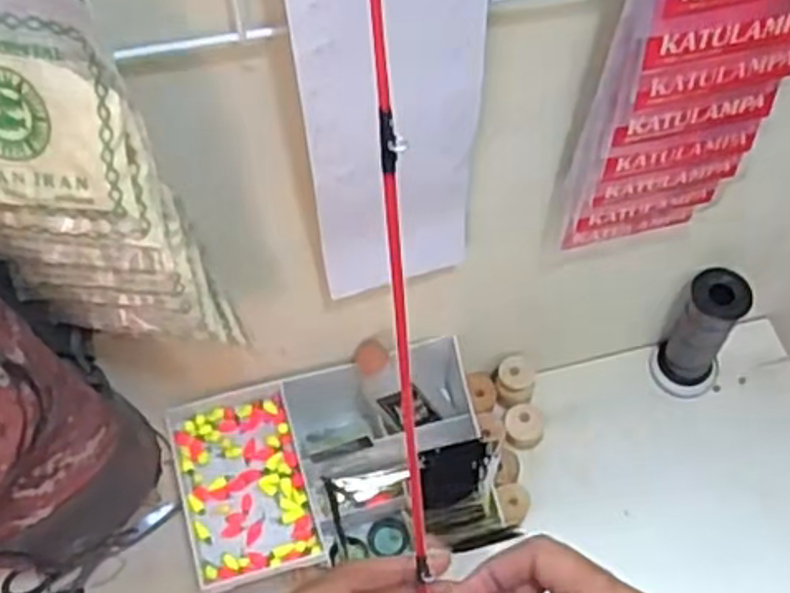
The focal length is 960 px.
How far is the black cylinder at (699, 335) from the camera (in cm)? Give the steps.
Opposite edges: (733, 270), (675, 387)
Real size ~ 11.1 cm
Size in pixels = sqrt((733 - 675)**2 + (387 - 270)**2) = 131 px
Distance from the camera = focal length * real size / size in pixels = 960 * 11.1 / 131 = 81.3 cm
